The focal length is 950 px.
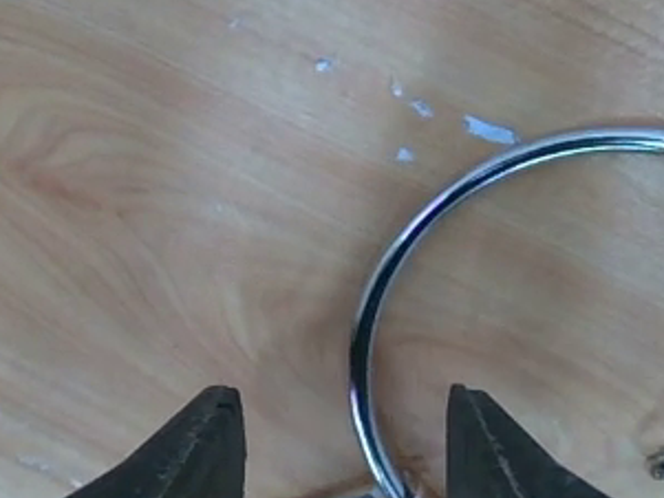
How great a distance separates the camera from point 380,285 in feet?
0.497

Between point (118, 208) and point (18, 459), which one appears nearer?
point (118, 208)

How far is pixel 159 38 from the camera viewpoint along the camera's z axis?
0.146 m

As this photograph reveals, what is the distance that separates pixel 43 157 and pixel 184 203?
0.080 ft

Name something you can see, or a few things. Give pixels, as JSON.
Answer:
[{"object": "keyring", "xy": [612, 137]}]

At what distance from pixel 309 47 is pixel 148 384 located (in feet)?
0.215

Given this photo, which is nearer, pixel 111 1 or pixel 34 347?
pixel 111 1

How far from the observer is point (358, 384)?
157 millimetres

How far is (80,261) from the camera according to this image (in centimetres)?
16.0

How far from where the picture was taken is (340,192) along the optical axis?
14.9cm

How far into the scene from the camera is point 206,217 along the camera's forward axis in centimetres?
15.4

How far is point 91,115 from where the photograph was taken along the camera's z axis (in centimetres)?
15.2

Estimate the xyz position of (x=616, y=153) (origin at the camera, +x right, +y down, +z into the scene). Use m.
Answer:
(0.042, -0.014, 0.140)

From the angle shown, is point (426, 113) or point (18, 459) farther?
point (18, 459)

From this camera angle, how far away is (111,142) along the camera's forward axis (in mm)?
153

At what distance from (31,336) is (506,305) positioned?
83 mm

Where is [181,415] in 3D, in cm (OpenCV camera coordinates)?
(-2.1, 2.3, 12.9)
